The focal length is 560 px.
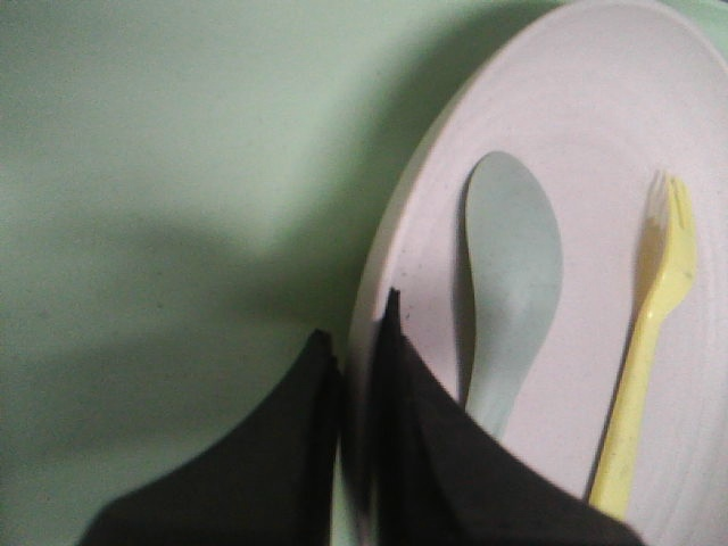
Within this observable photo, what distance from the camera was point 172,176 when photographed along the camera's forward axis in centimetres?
12.1

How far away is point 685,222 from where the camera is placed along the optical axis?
21.7 cm

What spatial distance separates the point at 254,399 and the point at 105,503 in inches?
1.43

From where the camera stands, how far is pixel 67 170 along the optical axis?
110 mm

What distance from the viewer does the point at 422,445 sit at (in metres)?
0.075

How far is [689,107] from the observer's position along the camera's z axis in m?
0.210

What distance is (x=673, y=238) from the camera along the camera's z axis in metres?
0.214

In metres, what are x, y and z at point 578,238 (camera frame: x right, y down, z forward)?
(0.074, -0.003, 0.193)

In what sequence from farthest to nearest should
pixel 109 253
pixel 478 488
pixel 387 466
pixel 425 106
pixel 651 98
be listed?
pixel 651 98 > pixel 425 106 > pixel 109 253 > pixel 387 466 > pixel 478 488

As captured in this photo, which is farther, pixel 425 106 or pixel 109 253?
pixel 425 106

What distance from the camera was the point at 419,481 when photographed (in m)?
0.072

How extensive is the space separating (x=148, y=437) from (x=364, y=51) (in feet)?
0.351

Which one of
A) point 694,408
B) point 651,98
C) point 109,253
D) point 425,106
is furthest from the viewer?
point 694,408

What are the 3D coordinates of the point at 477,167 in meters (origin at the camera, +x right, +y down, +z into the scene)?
(0.032, -0.023, 0.159)

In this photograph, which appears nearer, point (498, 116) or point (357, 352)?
point (357, 352)

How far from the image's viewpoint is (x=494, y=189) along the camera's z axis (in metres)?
0.161

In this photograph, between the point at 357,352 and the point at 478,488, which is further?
the point at 357,352

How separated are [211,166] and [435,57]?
0.244 feet

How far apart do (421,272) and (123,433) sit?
0.081m

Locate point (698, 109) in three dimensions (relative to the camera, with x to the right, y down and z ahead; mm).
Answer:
(125, -52, 211)

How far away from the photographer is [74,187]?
11.1 centimetres

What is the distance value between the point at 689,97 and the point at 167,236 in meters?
0.191

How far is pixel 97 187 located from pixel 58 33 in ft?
0.098
